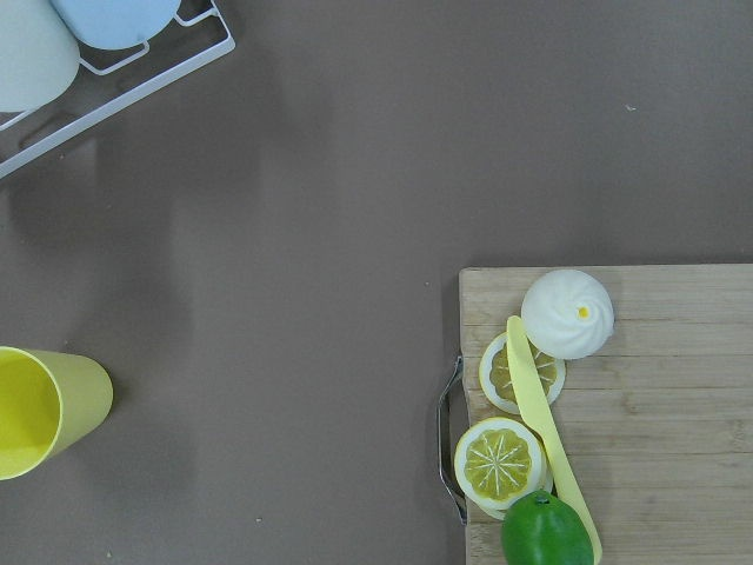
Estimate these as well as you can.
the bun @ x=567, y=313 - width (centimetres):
5.6
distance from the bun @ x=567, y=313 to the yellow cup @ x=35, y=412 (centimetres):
36.8
